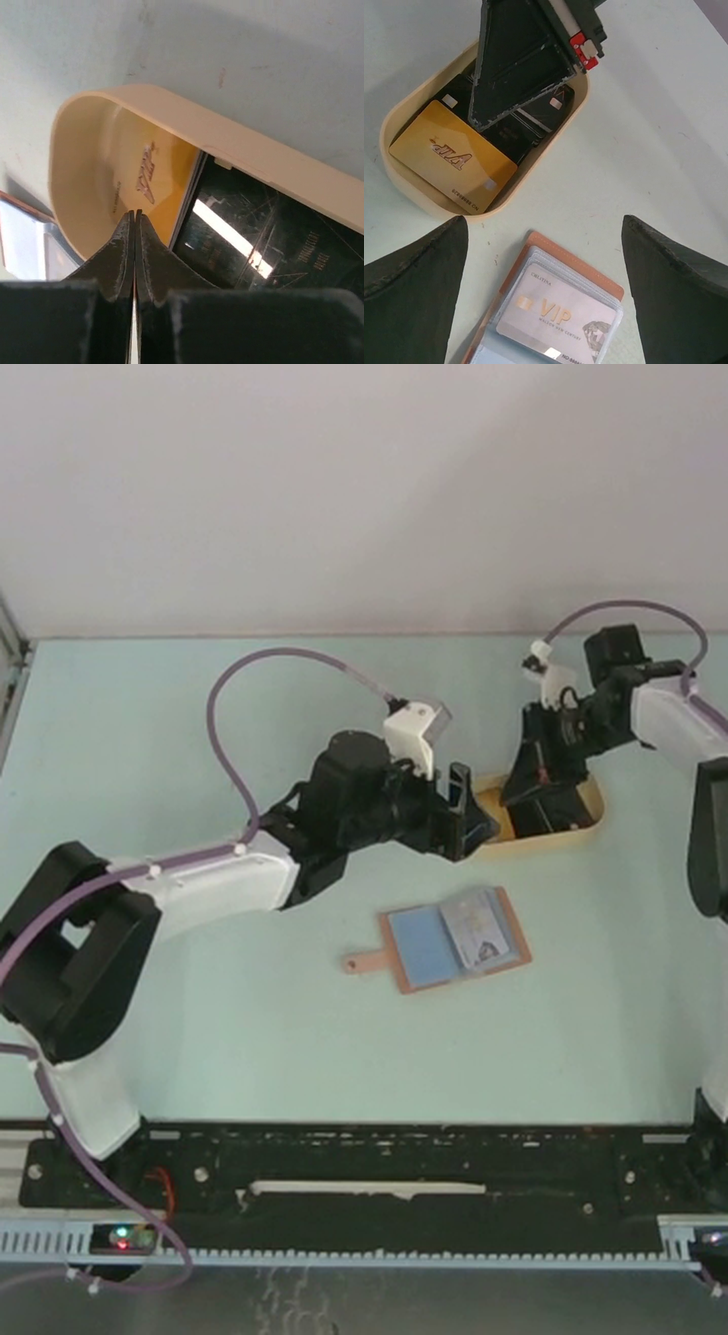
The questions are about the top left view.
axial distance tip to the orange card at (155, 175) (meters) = 0.034
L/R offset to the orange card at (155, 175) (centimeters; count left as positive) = -1.1
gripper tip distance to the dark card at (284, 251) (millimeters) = 65
